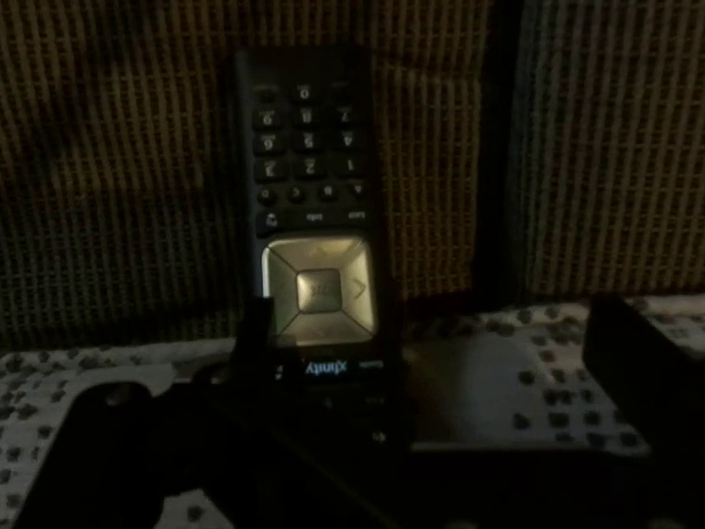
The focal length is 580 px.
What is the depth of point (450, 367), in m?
0.182
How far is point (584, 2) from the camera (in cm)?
18.7
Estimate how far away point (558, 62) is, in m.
0.195
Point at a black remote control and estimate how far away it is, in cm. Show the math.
Location: (302, 109)
Edge pixels: (247, 208), (382, 195)
Span in the image = sqrt((382 - 247)^2 + (208 - 195)^2) = 136 px
True span: about 4.3 cm
Depth = focal length * true span / span in the image = 580 * 4.3 / 136 = 18.3 cm
